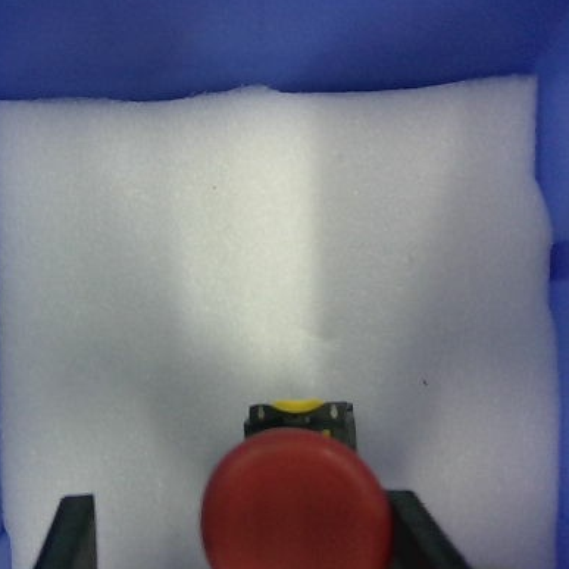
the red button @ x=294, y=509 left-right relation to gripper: right
